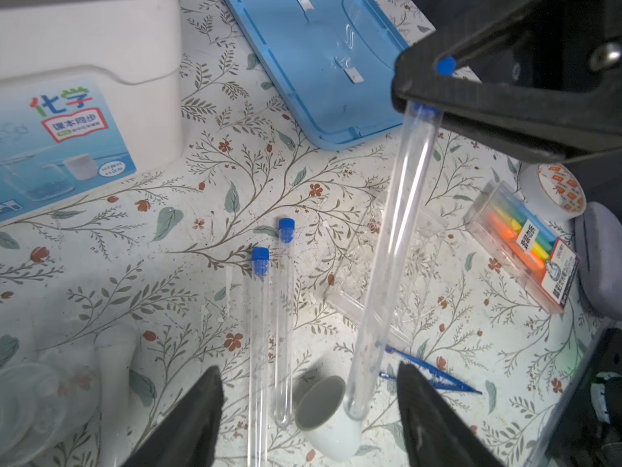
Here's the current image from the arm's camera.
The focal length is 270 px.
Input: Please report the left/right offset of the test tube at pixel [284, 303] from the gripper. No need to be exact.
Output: left 21 millimeters
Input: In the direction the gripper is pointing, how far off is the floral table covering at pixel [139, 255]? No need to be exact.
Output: 132 millimeters
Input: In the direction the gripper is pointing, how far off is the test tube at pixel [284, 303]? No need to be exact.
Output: 127 millimeters
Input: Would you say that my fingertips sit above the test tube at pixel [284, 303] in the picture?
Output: no
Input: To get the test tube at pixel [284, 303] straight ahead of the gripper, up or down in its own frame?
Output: down
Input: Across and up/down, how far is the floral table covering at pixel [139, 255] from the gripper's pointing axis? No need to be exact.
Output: left 140 millimeters / down 34 millimeters
